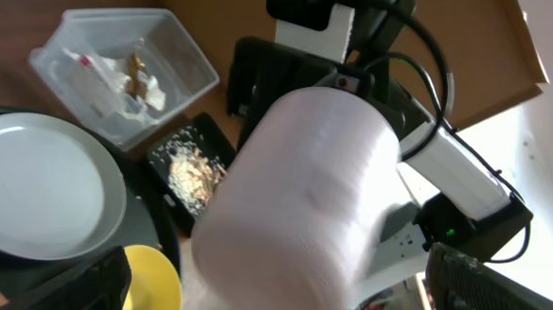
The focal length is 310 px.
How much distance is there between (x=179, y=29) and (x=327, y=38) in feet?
1.91

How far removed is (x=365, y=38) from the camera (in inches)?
9.96

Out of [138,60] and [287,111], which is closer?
[287,111]

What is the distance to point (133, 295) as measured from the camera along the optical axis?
403mm

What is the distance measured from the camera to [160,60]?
71.6cm

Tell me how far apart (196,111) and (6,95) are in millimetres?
390

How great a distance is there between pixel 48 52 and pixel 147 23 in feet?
0.75

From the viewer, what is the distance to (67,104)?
0.45 meters

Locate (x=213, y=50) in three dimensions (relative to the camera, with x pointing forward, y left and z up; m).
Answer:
(0.919, 0.188, 0.313)

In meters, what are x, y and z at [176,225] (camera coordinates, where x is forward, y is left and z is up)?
(0.518, 0.168, -0.118)

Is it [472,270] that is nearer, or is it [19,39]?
[472,270]

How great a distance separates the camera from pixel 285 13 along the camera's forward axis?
0.635ft

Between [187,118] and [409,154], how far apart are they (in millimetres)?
526

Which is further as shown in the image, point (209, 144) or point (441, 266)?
point (209, 144)

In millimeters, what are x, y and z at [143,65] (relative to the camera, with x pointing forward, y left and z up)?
(614, 266, 179)

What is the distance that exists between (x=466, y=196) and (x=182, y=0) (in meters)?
0.88

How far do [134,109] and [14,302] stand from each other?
411 millimetres

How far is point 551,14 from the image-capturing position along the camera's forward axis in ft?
5.91

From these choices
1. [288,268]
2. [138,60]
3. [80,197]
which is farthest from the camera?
[138,60]

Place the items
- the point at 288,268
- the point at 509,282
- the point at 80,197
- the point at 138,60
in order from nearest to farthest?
1. the point at 509,282
2. the point at 288,268
3. the point at 80,197
4. the point at 138,60

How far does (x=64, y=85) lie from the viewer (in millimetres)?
448

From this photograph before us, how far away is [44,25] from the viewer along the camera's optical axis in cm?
49.1

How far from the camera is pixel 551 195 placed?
7.483 feet
